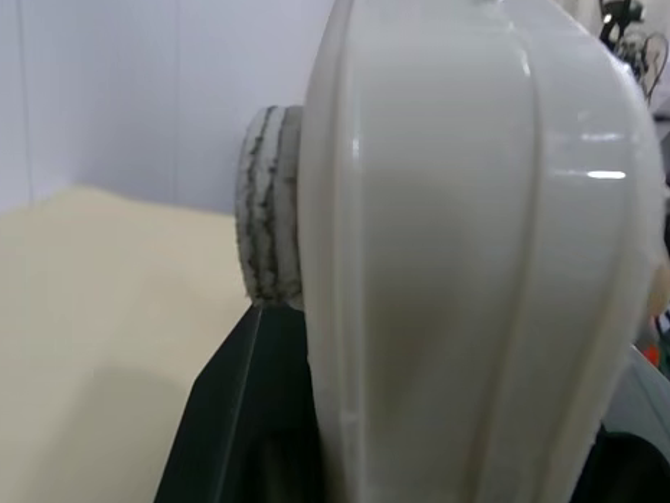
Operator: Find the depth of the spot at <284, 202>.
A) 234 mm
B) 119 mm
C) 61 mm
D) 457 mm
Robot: C
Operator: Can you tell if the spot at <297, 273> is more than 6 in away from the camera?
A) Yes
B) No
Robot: B
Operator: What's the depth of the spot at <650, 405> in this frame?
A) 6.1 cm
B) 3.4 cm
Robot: A
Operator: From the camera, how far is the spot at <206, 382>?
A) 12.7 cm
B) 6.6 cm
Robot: B
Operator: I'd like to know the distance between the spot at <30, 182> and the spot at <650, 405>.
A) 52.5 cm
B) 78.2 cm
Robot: B
